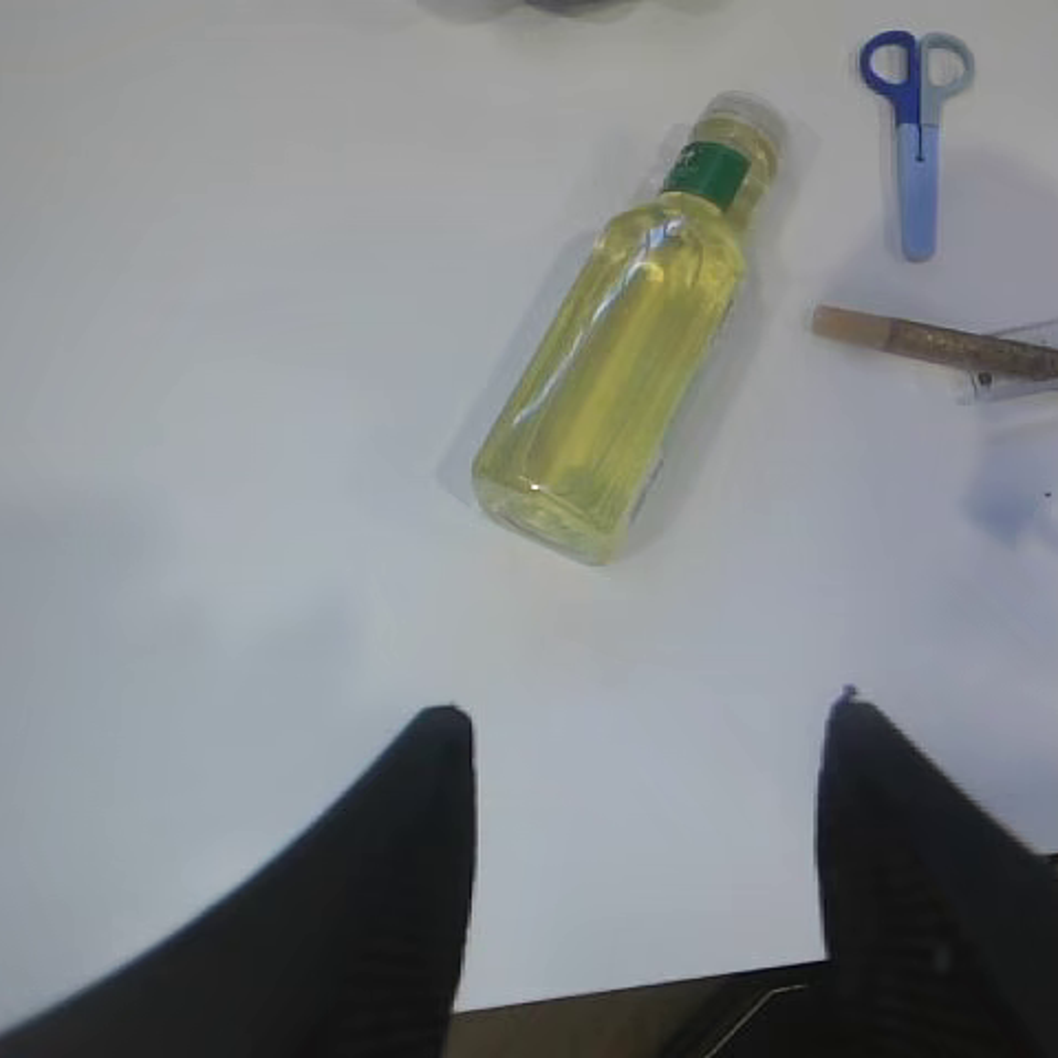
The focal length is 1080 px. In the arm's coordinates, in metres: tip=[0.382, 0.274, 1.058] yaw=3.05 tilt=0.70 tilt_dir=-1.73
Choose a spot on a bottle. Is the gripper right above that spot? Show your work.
Bottle: at (571, 452)
Going straight down, the gripper lands at: (591, 841)
Error right in the image ≈ -0.011 m
Error up in the image ≈ 0.131 m
Image right, in the arm's axes = (cos(yaw), sin(yaw)) = (cos(3.05), sin(3.05)) = (-0.996, 0.091)
Image up, in the arm's axes = (-sin(yaw), cos(yaw)) = (-0.091, -0.996)
Move = error right * image right + error up * image up = -0.011 * (-0.996, 0.091) + 0.131 * (-0.091, -0.996) = (-0.001, -0.131) m
Target = tip + move = (0.382, 0.274) + (-0.001, -0.131) = (0.381, 0.143) m
Length of the move = sqrt((-0.001)^2 + (-0.131)^2) = 0.131 m
Lined up (within 0.02 m)? 0.131 >= 0.02, so no
